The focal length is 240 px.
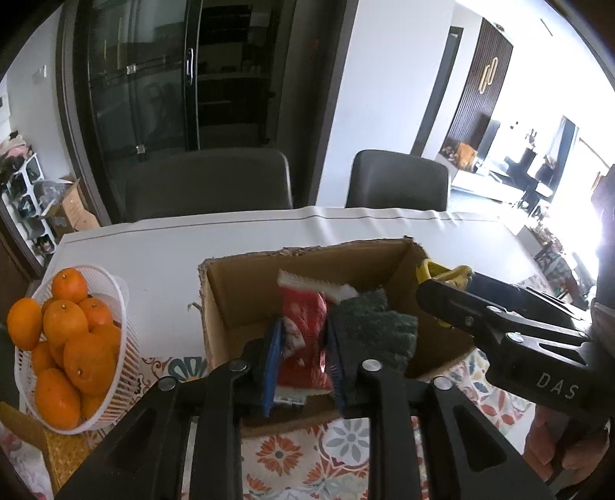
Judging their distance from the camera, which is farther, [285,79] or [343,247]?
[285,79]

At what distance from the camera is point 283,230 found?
46.3cm

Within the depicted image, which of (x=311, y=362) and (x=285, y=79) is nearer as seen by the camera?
(x=311, y=362)

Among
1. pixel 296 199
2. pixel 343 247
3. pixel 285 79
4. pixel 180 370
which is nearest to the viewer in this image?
pixel 343 247

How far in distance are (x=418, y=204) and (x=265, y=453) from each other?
0.694 meters

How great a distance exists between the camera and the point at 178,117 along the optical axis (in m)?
0.972

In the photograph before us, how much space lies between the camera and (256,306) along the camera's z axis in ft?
0.892

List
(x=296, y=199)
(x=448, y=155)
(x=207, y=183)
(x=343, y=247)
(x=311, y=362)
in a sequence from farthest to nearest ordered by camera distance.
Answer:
1. (x=448, y=155)
2. (x=296, y=199)
3. (x=207, y=183)
4. (x=343, y=247)
5. (x=311, y=362)

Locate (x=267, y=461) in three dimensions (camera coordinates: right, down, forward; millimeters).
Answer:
(-45, 239, 205)

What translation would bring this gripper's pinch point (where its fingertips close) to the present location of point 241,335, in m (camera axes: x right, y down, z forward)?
(-0.085, 0.065, 0.169)

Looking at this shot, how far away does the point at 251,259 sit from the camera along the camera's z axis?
20.9cm

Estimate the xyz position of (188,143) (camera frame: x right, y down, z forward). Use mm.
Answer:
(-663, -670, 1105)

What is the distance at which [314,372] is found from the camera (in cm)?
10.7

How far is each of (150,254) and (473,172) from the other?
118.90 inches

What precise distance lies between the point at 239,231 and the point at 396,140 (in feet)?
4.300

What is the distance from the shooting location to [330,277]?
10.44 inches

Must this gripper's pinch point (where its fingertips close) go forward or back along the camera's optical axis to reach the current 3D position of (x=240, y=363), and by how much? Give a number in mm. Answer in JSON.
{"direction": "back", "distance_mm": 51}

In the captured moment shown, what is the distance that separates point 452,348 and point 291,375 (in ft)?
0.648

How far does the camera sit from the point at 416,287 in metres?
0.264

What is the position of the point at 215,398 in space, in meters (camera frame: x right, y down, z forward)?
(-0.028, 0.043, 0.062)

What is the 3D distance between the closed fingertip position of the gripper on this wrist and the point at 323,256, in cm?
11.1

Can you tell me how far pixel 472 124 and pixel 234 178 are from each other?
301.9 centimetres

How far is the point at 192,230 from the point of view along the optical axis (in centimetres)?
43.0

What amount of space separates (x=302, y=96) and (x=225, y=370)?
1.503 meters

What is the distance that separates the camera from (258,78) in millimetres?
2177

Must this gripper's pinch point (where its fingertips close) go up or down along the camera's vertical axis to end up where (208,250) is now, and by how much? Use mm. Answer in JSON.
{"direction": "up", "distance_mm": 55}

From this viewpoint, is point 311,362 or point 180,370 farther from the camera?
point 180,370
